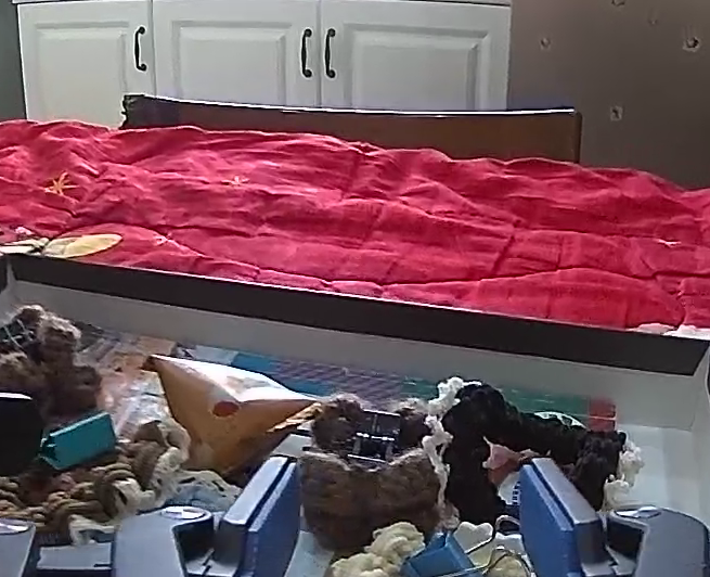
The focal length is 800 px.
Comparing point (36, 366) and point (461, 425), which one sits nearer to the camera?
point (461, 425)

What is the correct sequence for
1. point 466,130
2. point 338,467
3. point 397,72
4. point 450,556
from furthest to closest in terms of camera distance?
point 397,72
point 466,130
point 338,467
point 450,556

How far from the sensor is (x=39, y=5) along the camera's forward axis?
1.99 metres

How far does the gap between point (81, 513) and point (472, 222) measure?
0.33 metres

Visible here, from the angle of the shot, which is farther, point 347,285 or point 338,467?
point 347,285

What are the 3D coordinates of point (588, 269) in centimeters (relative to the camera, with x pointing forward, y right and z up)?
(43.3, 12.8, 1.0)

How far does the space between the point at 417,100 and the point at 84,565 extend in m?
1.77

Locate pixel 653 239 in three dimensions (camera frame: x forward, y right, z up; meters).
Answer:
(0.472, 0.182, 0.030)

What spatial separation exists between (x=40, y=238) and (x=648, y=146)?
1.12 metres

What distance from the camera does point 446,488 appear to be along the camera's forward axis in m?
0.23

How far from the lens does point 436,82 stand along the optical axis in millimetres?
1760

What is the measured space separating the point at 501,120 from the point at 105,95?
1.59 meters

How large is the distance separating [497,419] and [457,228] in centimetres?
23.3

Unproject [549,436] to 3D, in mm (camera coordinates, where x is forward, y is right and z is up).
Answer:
(254, 62, -48)

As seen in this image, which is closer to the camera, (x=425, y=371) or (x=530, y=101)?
(x=425, y=371)

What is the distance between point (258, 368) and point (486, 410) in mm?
115

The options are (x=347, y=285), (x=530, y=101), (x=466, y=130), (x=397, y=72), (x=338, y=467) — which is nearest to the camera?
(x=338, y=467)

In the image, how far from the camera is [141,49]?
6.379ft

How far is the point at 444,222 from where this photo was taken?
47.6 centimetres

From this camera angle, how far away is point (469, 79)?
5.685 ft

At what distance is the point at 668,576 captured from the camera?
76 mm

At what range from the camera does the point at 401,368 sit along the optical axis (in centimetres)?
32.3

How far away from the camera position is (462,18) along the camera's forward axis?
1691 millimetres
